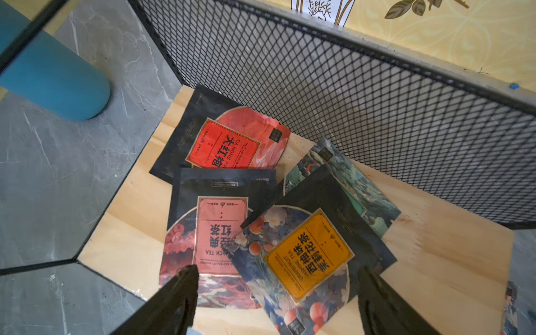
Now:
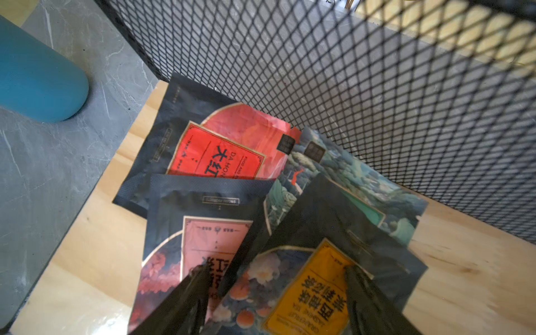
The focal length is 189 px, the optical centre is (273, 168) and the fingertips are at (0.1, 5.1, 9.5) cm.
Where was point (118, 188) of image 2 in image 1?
[154, 162]
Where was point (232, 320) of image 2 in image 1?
[246, 246]
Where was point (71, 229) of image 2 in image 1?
[119, 191]
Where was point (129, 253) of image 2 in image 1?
[162, 207]
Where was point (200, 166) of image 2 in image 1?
[214, 148]
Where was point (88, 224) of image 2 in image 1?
[132, 186]
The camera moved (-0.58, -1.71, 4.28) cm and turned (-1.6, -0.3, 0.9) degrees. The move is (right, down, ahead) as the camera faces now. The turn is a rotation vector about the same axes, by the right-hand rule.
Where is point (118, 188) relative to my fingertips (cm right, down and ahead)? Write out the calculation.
Match in image 1: (154, 162)
Lens distortion: small
Corrected for the turn = (154, 162) rotated by (1.6, 0.3, -0.9) degrees = (155, 159)
Parallax in x = 155 - 118 = 37 px
Pixels from centre = 155 - 273 = -118 px
Depth = (focal length * move right - pixels from centre * move ahead) / parallax = (189 * (-0.58) - (-118) * 4.28) / 37 = (-109.62 - (-505.04)) / 37 = 395.42 / 37 = 10.7 cm
Right of the camera = (x - centre x) * depth / focal length = (118 - 273) * 10.7 / 189 = -8.8 cm
Down from the camera = (y - centre y) * depth / focal length = (188 - 168) * 10.7 / 189 = 1.1 cm
From the fingertips = (right, down, depth) - fingertips = (-8.8, 1.1, 10.7) - (0.1, 5.1, 9.5) = (-8.9, -4.0, 1.2) cm
If I closed now, would that point be between the fingertips? no
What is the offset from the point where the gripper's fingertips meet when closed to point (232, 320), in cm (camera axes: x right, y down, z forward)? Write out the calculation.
Match in image 1: (246, 246)
Lens distortion: small
Corrected for the turn = (246, 246) rotated by (1.6, 0.3, -0.9) degrees = (248, 240)
Parallax in y = 240 - 320 = -80 px
Pixels from centre = 240 - 168 = 72 px
Depth = (focal length * move down - pixels from centre * move ahead) / parallax = (189 * (-1.71) - 72 * 4.28) / (-80) = (-323.19 - 308.16) / (-80) = -631.35 / (-80) = 7.9 cm
Right of the camera ~ -1.7 cm
Down from the camera ~ 5.9 cm
From the fingertips = (right, down, depth) - fingertips = (-1.7, 5.9, 7.9) - (0.1, 5.1, 9.5) = (-1.8, 0.8, -1.6) cm
If I closed now, would that point be between the fingertips? yes
